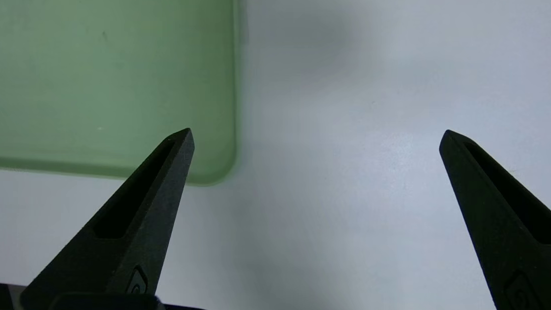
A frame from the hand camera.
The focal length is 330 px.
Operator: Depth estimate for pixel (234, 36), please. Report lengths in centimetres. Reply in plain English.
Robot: From where the picture was taken, pixel (234, 36) is about 23.8cm away.
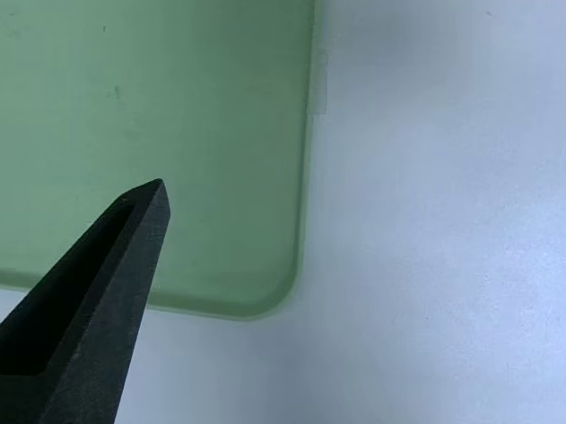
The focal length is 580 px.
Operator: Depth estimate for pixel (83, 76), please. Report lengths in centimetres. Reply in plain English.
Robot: From where the picture was taken, pixel (83, 76) is about 32.3cm away.
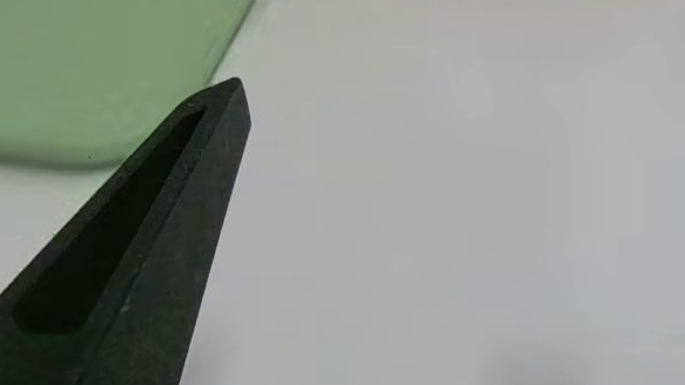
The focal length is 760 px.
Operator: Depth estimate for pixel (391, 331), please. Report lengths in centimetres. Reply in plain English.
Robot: From where the picture was taken, pixel (391, 331) is about 23.2cm away.
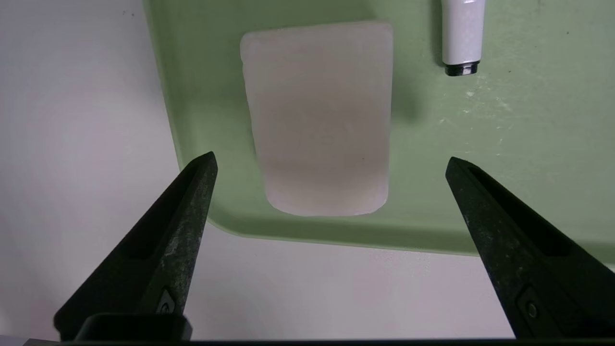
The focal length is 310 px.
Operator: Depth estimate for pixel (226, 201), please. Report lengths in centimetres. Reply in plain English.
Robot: From where the picture was taken, pixel (226, 201) is about 18.9cm away.
